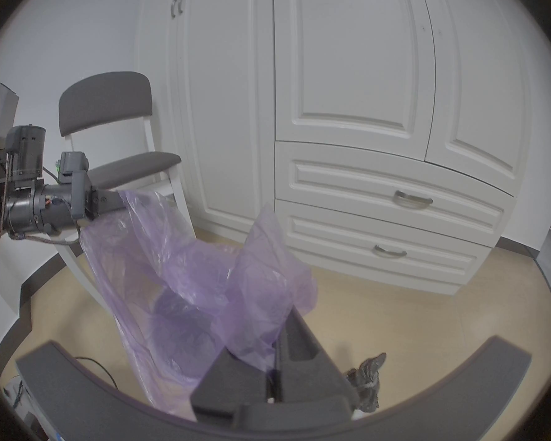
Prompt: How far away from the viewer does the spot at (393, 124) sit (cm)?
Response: 29.1 cm

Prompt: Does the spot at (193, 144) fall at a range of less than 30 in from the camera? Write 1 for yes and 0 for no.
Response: 1

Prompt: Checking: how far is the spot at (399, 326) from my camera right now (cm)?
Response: 38.6 cm

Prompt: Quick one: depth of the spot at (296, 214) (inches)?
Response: 20.7 in

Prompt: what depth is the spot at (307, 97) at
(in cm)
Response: 33.5 cm

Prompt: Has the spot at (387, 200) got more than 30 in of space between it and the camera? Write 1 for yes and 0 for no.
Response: 0

